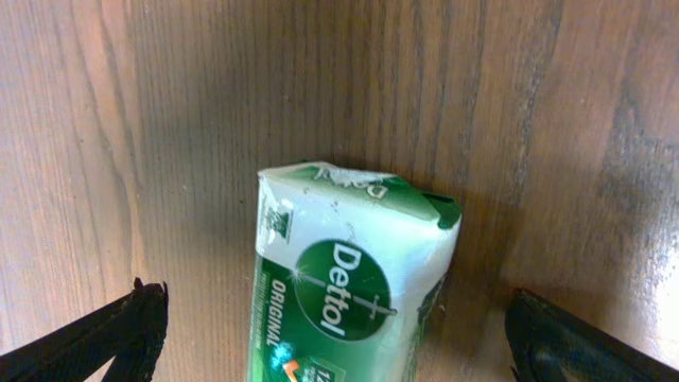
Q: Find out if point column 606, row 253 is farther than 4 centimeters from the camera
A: yes
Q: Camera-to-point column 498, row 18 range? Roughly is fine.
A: 9 centimeters
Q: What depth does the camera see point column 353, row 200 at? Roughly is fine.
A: 9 centimeters
